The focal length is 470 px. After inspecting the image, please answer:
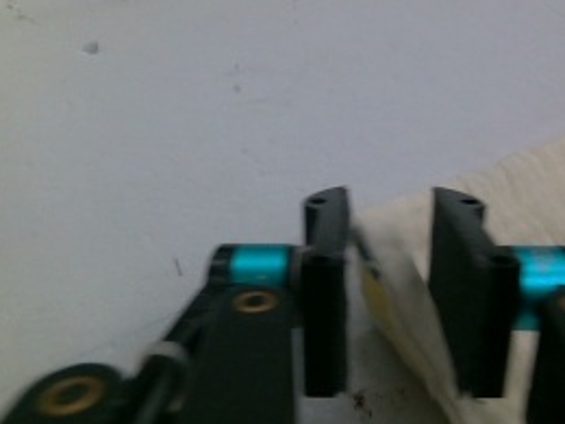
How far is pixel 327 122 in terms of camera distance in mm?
160

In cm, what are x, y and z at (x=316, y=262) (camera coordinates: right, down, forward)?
(0.5, 0.8, 7.4)

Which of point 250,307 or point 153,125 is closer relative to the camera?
point 250,307

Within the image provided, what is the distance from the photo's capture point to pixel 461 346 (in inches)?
3.17

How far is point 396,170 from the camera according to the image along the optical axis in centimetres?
14.7

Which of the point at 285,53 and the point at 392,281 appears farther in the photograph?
the point at 285,53

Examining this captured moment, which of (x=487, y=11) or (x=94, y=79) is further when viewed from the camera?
(x=487, y=11)

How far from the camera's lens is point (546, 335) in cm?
6.5

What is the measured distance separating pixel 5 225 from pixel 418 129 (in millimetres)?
127

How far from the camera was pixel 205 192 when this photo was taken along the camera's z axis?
14.4 centimetres

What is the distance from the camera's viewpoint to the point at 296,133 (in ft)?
0.517

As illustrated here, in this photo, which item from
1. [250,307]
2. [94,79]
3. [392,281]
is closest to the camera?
[250,307]

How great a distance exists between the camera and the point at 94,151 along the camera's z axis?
0.155m

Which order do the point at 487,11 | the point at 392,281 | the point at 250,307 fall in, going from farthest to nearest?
the point at 487,11 > the point at 392,281 > the point at 250,307

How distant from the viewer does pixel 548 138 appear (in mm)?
153

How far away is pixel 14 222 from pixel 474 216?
12.3 cm

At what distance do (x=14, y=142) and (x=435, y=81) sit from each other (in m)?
0.144

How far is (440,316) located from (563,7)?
7.34 inches

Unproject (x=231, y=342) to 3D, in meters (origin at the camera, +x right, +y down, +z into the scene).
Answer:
(-0.006, 0.017, 0.063)

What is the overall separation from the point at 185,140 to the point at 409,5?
119 millimetres

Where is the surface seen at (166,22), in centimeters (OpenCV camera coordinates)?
(-4.6, -7.6, 19.5)

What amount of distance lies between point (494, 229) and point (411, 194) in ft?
0.080

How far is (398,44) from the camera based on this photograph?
0.607ft
